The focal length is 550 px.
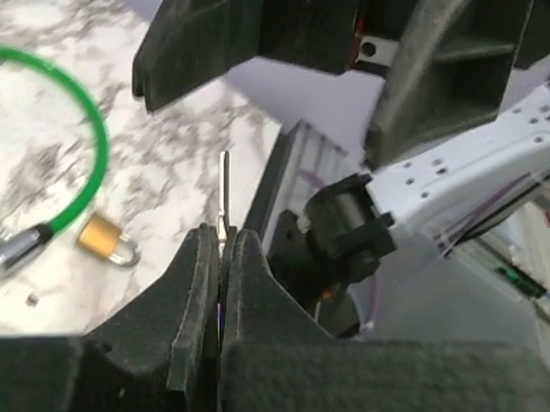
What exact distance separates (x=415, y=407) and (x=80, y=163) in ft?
1.764

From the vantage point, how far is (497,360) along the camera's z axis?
0.035 metres

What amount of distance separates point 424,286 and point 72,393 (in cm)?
78.8

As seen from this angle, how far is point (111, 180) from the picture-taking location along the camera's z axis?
54.4 cm

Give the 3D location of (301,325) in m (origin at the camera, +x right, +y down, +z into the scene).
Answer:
(0.004, 0.018, 0.083)

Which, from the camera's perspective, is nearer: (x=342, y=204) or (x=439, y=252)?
(x=342, y=204)

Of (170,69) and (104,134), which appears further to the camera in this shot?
(104,134)

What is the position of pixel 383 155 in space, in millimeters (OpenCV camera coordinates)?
(26, -12, 133)

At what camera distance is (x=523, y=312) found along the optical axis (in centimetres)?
93.8

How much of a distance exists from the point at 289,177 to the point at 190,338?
26.17 inches

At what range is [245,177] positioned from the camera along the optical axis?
682 millimetres

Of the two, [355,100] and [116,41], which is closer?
[116,41]

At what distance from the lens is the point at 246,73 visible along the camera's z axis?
0.805 m

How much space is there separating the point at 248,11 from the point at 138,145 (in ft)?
1.378

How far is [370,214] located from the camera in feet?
1.693

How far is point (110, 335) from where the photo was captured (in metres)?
0.078

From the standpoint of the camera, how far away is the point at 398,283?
75.3 cm
